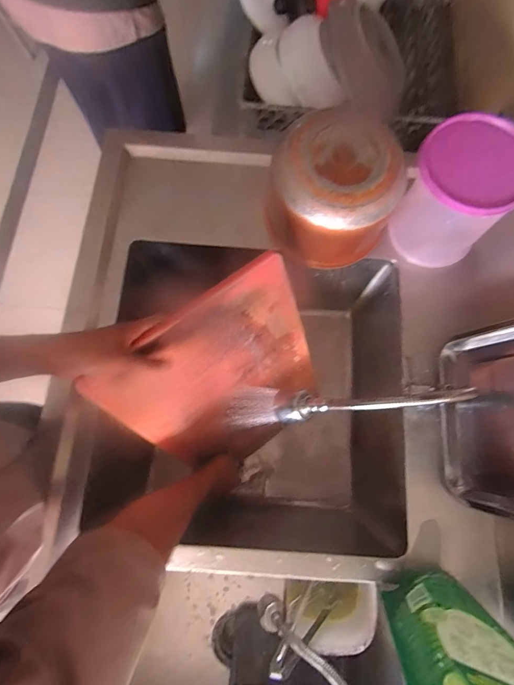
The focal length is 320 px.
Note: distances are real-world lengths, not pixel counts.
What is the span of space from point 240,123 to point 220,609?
1.069m

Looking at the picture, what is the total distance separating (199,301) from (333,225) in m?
0.230

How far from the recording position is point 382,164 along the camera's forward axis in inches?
18.55

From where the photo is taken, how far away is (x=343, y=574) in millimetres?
459

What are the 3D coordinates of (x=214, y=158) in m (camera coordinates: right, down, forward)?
(-0.083, -0.368, 0.651)

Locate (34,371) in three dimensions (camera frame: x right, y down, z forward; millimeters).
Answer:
(-262, 34, 389)

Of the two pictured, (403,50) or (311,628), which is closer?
(311,628)

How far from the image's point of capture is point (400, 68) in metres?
0.774

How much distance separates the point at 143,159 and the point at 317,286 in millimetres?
441

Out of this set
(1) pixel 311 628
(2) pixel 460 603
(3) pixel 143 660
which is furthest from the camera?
(3) pixel 143 660

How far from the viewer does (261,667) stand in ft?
2.156

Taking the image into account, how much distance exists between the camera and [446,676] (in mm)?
296

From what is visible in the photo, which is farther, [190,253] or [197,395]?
[190,253]

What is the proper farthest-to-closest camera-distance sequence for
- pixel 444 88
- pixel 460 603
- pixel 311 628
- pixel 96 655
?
1. pixel 444 88
2. pixel 311 628
3. pixel 460 603
4. pixel 96 655

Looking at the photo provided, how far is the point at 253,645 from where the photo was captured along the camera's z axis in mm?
679

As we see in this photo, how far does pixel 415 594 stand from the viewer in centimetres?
41.4

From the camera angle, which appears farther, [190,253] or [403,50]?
[403,50]

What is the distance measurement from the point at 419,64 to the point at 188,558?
3.713ft

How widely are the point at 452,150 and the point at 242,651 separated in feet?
3.308

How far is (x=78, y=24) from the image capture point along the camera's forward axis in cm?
75.4

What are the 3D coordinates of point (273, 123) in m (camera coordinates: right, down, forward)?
(0.037, -0.486, 0.718)

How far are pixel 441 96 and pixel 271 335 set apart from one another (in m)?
0.789

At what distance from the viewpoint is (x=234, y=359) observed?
0.535 m
